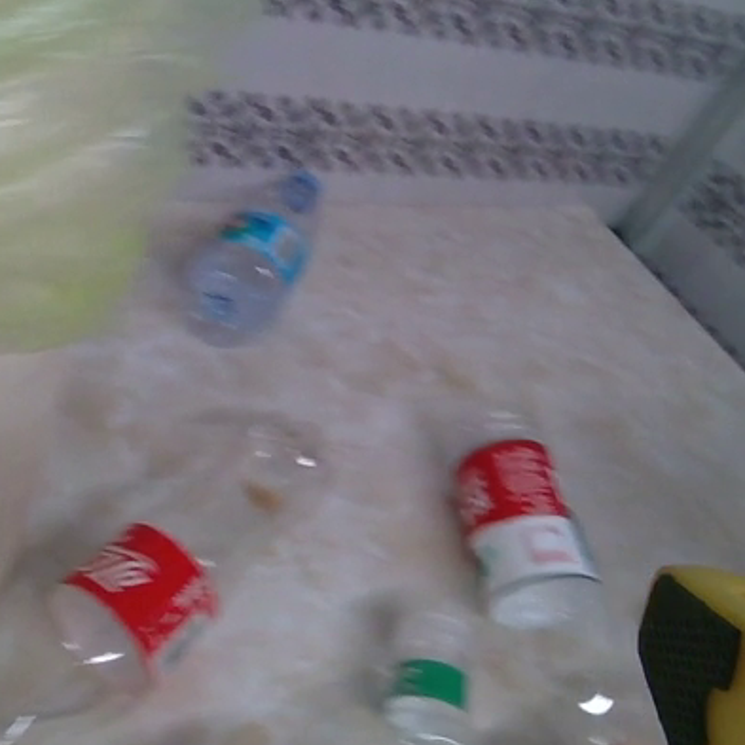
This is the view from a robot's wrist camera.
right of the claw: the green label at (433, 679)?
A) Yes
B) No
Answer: A
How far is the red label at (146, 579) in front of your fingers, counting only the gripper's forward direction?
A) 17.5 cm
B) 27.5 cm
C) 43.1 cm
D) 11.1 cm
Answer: A
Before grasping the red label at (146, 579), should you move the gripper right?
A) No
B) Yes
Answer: A
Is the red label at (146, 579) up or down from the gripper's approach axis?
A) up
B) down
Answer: B
